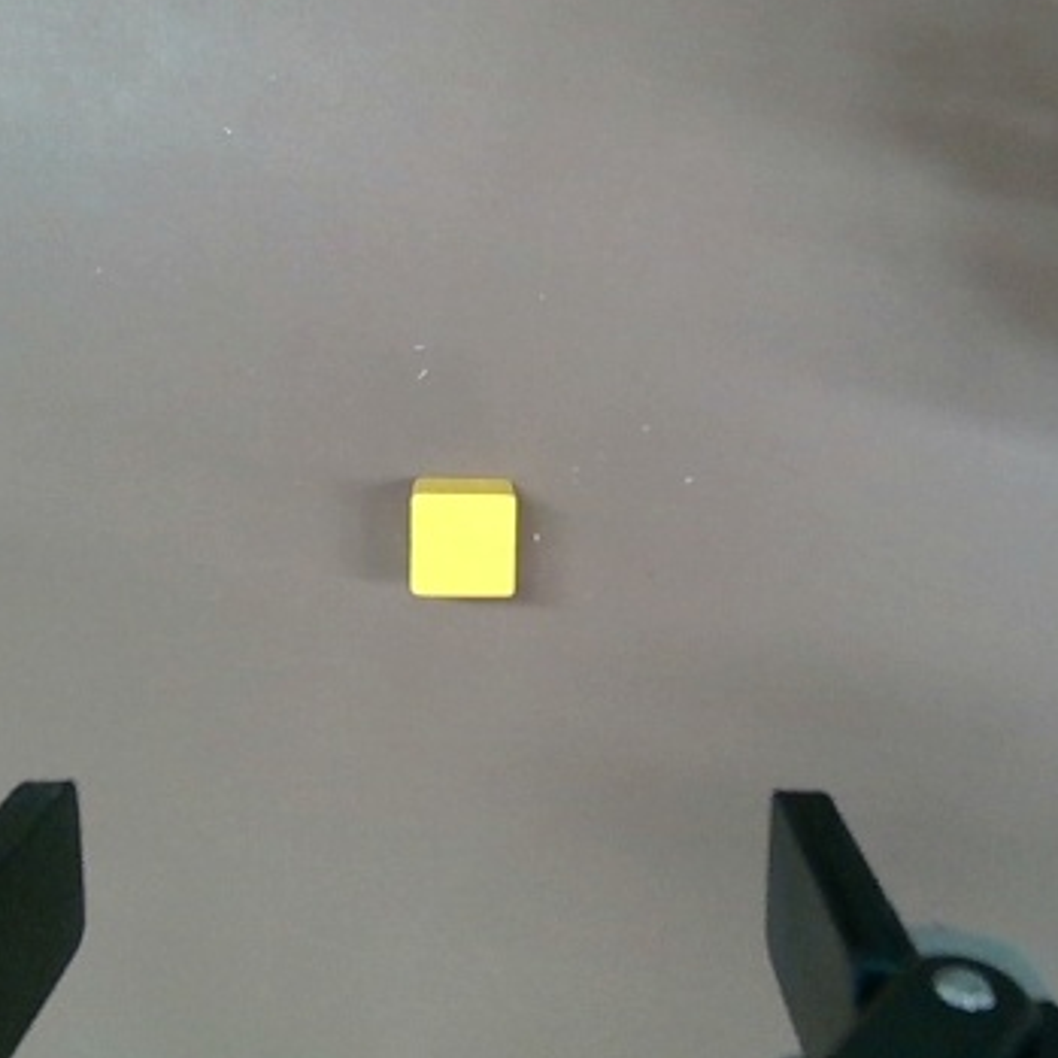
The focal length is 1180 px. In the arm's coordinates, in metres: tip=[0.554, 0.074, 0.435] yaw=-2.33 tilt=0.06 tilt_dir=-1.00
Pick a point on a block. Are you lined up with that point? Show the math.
Block: pixel (462, 522)
Where the gripper would land: (472, 460)
Gap right in the picture ≈ -0.005 m
Gap up in the picture ≈ -0.024 m
Picture right, in the arm's axes = (cos(yaw), sin(yaw)) = (cos(-2.33), sin(-2.33)) = (-0.688, -0.725)
Picture up, in the arm's axes = (-sin(yaw), cos(yaw)) = (0.725, -0.688)
Move = gap right × picture right + gap up × picture up = -0.005 × (-0.688, -0.725) + (-0.024) × (0.725, -0.688) = (-0.014, 0.020) m
Goal = tip + move = (0.554, 0.074) + (-0.014, 0.020) = (0.540, 0.094) m
Distance to move = √((-0.014)² + 0.020²) = 0.024 m
Lined up (within 0.02 m)? 0.024 ≥ 0.02, so no
